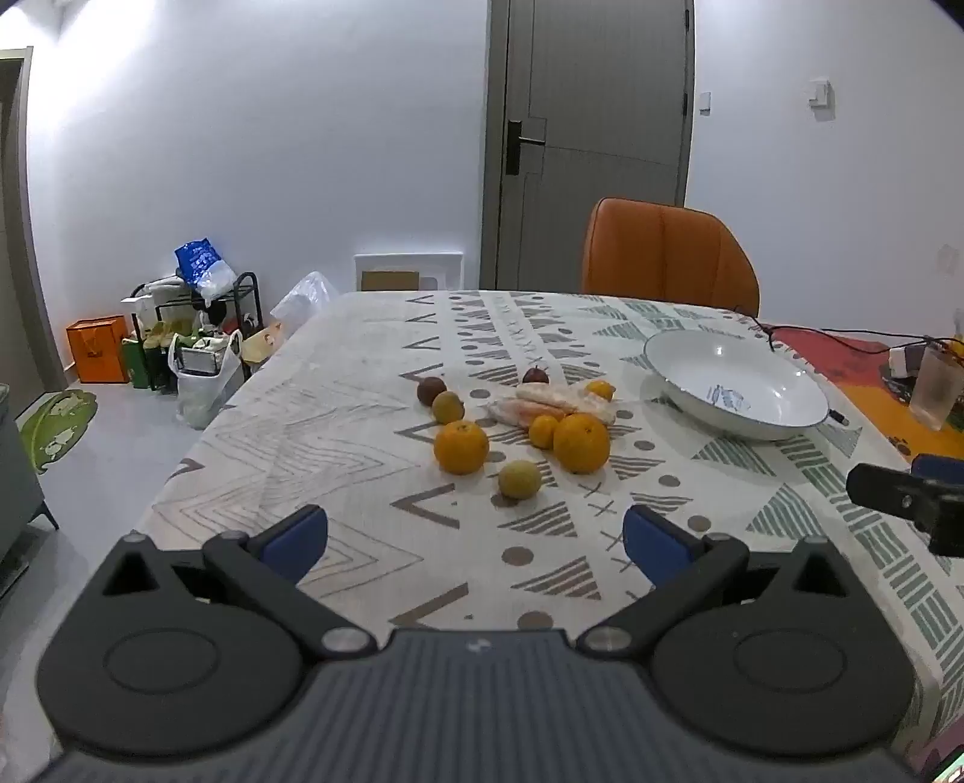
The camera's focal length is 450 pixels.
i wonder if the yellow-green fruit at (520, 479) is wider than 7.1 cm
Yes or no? No.
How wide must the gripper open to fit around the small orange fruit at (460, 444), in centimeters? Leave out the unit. 3.8
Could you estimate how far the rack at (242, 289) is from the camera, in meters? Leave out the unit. 1.783
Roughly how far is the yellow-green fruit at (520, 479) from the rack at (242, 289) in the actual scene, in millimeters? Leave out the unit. 1930
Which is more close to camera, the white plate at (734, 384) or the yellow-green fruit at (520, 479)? yellow-green fruit
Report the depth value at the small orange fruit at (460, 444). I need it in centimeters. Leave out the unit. 30.8
